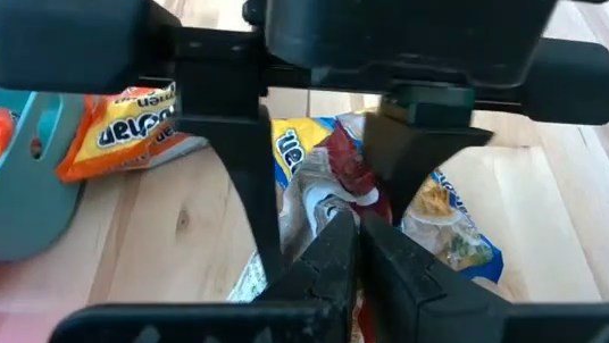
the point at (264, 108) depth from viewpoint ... 0.116 m
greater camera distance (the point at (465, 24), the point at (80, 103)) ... the point at (80, 103)
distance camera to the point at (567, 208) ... 0.238 m
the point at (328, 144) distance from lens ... 0.153 m
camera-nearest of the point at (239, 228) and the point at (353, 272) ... the point at (353, 272)
